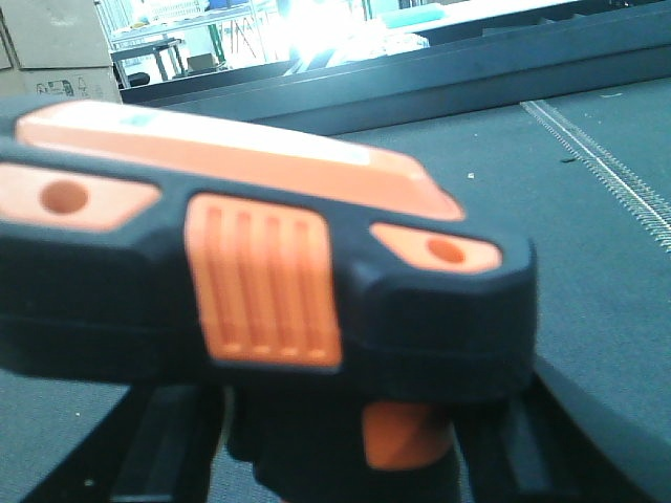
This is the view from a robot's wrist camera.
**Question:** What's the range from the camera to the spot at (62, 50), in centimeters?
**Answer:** 89.3 cm

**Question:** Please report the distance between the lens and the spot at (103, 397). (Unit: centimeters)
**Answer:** 31.6 cm

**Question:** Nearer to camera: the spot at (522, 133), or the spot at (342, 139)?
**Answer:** the spot at (522, 133)

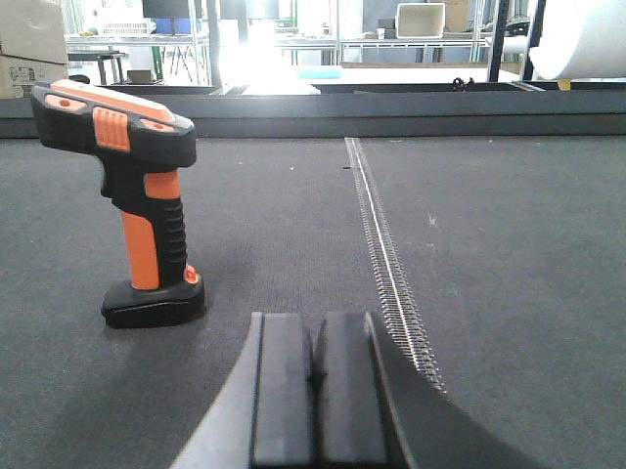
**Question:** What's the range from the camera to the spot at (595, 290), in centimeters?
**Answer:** 42.3 cm

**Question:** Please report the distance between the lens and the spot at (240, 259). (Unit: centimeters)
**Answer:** 48.5 cm

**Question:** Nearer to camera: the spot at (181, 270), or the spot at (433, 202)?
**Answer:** the spot at (181, 270)

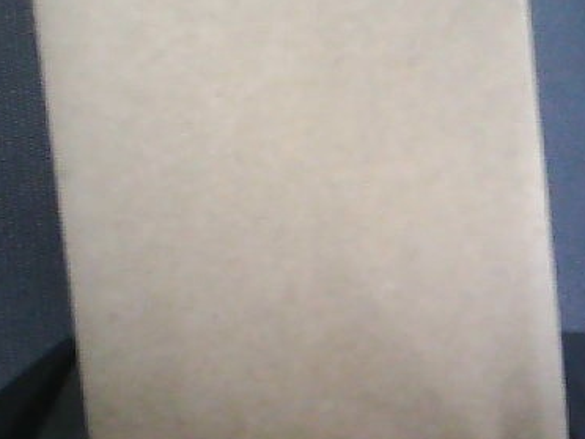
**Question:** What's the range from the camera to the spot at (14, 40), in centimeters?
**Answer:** 28.6 cm

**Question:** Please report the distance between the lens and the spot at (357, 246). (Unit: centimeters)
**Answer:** 7.5 cm

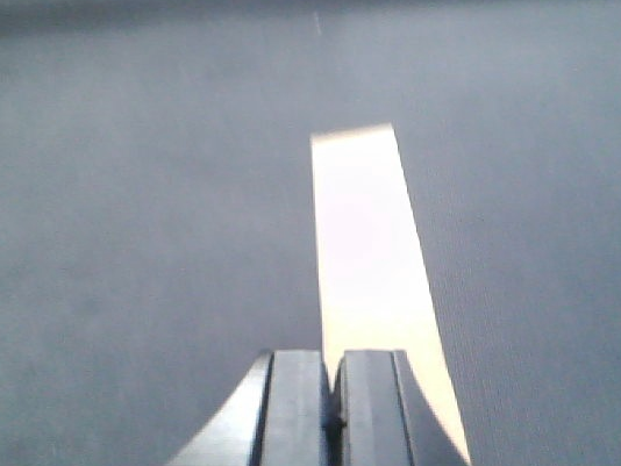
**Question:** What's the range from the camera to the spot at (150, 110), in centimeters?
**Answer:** 71.5 cm

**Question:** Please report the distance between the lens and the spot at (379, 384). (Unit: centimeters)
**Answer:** 10.5 cm

